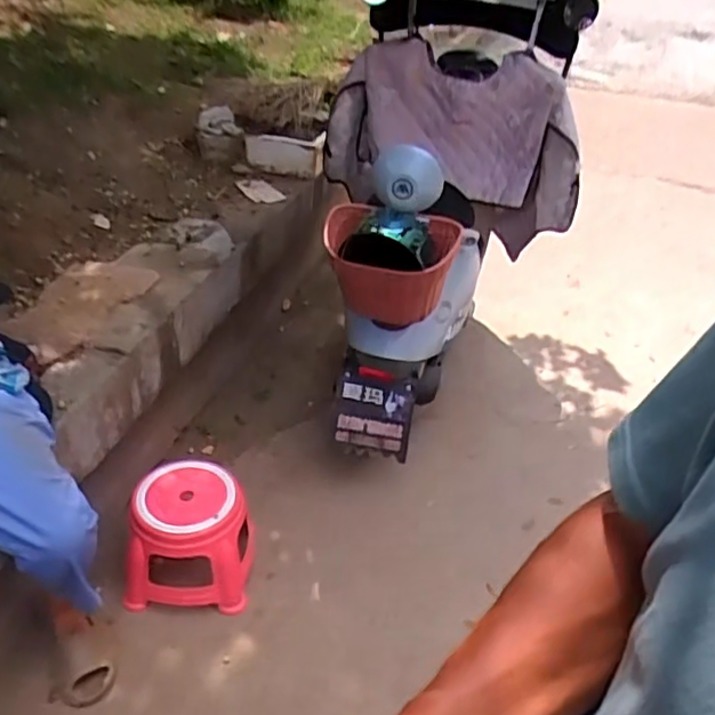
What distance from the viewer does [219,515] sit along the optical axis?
5.267 feet

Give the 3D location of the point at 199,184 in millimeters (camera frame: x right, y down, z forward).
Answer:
(-623, -681, 2670)

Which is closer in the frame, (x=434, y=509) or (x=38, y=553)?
(x=38, y=553)

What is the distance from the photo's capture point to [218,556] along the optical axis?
1.598 meters

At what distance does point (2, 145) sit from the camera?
2.353 meters

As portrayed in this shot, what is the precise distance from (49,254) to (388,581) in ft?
4.545

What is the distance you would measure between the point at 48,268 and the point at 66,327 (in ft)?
1.207

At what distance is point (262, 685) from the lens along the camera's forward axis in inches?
59.58

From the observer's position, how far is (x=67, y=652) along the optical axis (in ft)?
4.826

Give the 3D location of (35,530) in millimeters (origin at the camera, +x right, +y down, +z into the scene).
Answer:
(-569, 306, 1189)

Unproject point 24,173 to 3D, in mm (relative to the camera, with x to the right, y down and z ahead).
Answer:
(-1133, -628, 2294)

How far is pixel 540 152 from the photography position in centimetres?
228.5

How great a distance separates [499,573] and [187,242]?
4.631 feet

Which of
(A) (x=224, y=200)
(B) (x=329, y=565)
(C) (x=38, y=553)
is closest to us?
(C) (x=38, y=553)

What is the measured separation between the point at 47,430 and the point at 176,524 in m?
0.416

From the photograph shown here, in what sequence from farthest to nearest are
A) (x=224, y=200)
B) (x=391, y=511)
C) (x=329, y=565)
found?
1. (x=224, y=200)
2. (x=391, y=511)
3. (x=329, y=565)

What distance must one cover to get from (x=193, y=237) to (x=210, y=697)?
4.688 feet

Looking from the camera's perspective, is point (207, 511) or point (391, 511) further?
point (391, 511)

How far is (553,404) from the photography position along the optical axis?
2462 millimetres

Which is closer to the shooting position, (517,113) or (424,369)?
(424,369)

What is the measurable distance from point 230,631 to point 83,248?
124.8 centimetres

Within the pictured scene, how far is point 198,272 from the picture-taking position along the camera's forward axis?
2.035m

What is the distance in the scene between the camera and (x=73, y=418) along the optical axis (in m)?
1.519
